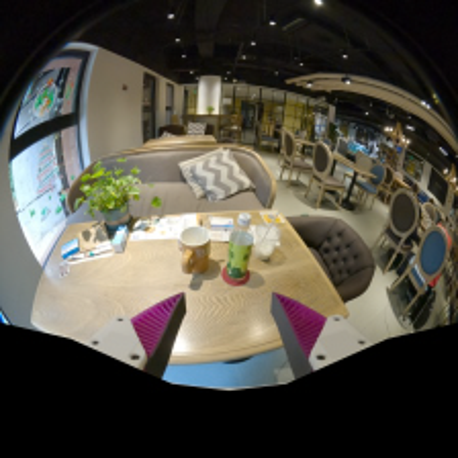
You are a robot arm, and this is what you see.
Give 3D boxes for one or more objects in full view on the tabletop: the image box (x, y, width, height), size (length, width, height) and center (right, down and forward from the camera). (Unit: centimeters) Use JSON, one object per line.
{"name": "orange and white mug", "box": [178, 227, 33, 47], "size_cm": [12.5, 8.8, 12.8], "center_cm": [-9.9, 8.2, 51.5]}

